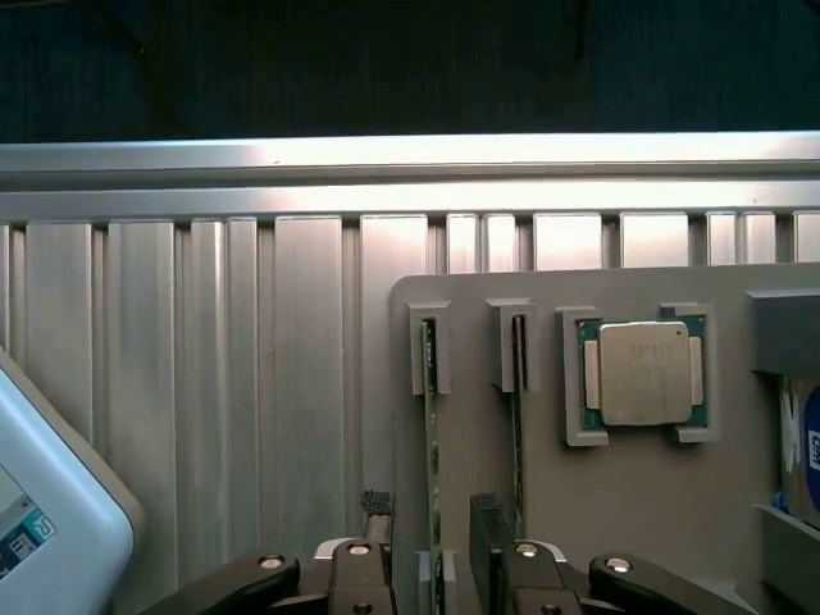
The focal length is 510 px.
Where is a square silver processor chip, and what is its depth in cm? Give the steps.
Position in the image: (645, 355)
Edge pixels: (644, 322), (646, 424)
Size in pixels = √((646 - 644)² + (424 - 322)²) = 102 px
Actual size ≈ 4.3 cm
Depth = focal length × actual size / size in pixels = 510 × 4.3 / 102 = 21.5 cm
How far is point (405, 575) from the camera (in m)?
0.228
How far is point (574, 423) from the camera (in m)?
0.213
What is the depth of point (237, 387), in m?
0.238
